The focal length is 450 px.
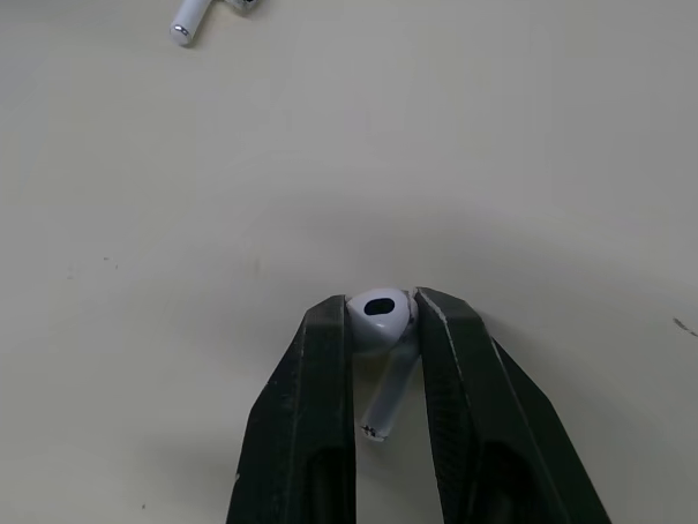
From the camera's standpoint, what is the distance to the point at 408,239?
11.2cm

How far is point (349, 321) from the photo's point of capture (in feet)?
0.285

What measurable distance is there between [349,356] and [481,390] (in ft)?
0.070

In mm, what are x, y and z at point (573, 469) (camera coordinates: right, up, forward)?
(29, -27, 59)

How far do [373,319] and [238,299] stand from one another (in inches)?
1.60

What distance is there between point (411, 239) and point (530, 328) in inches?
1.37

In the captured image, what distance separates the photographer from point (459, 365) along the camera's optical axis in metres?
0.069

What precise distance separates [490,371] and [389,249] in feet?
0.163

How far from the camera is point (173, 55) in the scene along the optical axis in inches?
5.16

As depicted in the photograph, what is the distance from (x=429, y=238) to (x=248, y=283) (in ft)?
0.155

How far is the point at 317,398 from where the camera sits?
0.066m

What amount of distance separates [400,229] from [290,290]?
1.25 inches

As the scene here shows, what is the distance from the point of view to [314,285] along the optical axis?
0.113 m

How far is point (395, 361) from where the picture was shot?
9.7cm

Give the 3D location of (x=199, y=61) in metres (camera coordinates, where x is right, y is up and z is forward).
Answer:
(-0.044, 0.058, 0.130)

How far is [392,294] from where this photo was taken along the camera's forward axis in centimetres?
9.6

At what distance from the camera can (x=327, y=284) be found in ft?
0.370

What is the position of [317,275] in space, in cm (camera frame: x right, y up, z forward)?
(-0.8, -0.3, 11.4)
